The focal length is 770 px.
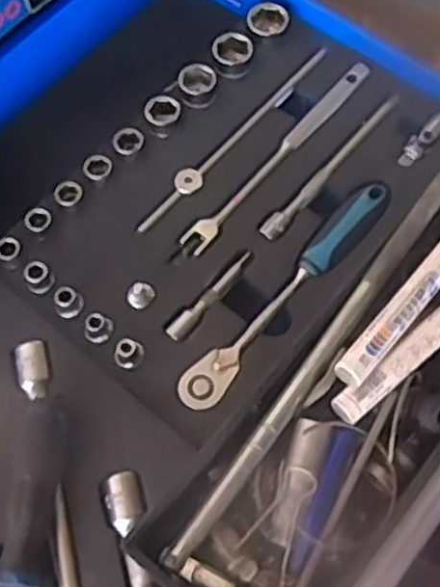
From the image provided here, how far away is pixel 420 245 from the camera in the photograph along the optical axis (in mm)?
417

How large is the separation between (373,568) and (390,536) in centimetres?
1.7

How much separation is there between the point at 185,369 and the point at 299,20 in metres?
0.277

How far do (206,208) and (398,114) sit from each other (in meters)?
0.150

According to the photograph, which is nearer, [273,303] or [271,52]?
[273,303]

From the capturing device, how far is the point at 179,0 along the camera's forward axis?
24.51 inches

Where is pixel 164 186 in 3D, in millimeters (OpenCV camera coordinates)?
(-36, -69, 501)

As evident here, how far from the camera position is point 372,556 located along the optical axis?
14.48 inches

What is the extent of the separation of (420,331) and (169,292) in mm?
158

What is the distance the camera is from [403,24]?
164.3cm

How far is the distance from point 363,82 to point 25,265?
10.20 inches

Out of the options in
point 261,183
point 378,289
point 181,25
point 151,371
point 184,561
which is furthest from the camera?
point 181,25

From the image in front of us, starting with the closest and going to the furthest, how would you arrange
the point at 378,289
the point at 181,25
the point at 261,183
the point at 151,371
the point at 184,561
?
the point at 184,561, the point at 378,289, the point at 151,371, the point at 261,183, the point at 181,25

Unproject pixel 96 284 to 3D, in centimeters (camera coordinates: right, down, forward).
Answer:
(-7.6, -0.5, 47.3)

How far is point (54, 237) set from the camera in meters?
0.483

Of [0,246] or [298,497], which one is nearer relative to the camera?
[298,497]

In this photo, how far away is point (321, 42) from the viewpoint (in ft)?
1.811

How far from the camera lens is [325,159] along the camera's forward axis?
510 millimetres

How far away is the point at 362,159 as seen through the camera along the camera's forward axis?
1.668 feet

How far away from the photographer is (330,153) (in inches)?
20.17

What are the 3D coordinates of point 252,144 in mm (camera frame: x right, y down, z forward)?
(22, -100, 517)

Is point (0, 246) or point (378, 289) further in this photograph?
point (0, 246)

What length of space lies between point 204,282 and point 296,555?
17.6cm
